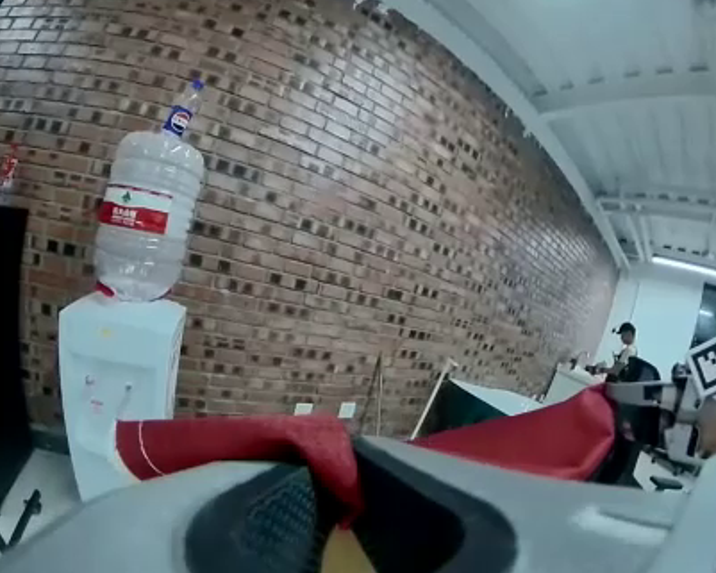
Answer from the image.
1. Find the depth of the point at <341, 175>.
about 111.4 cm
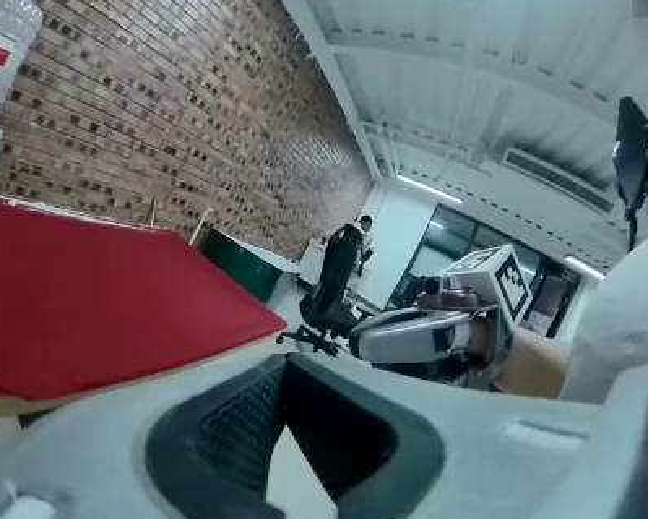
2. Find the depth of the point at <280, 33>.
about 143.2 cm
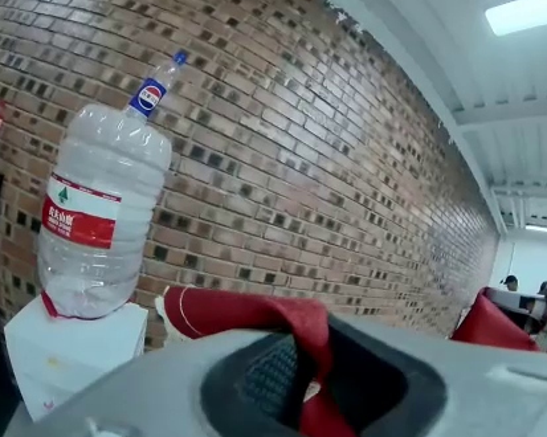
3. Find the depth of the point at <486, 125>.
about 111.7 cm
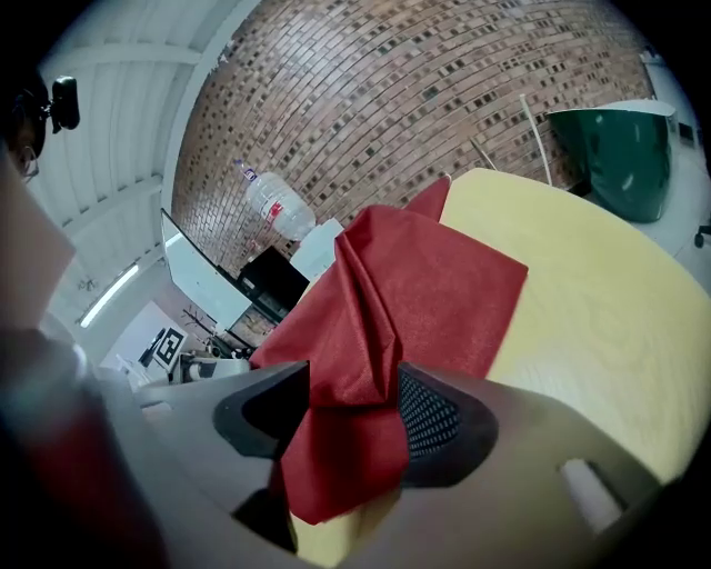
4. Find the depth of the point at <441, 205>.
about 27.9 cm
